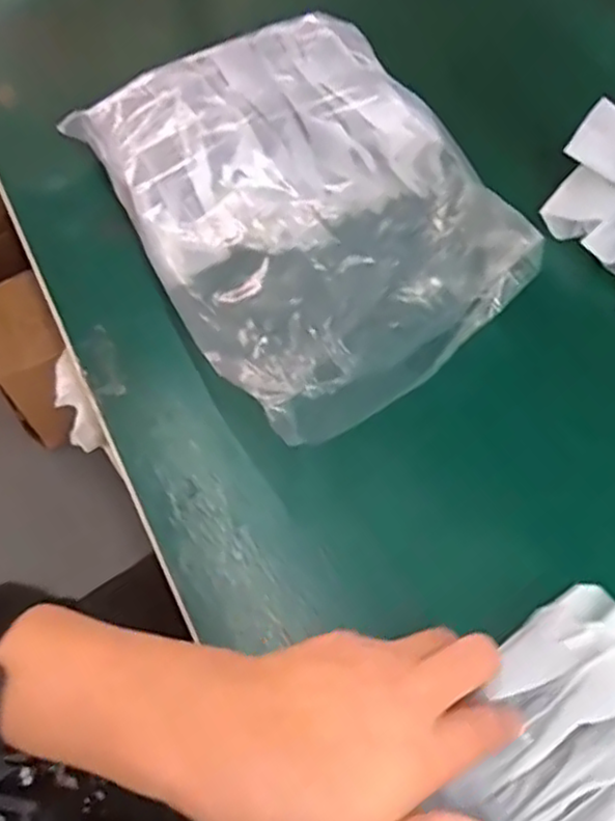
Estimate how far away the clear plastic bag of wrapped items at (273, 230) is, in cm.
44.5
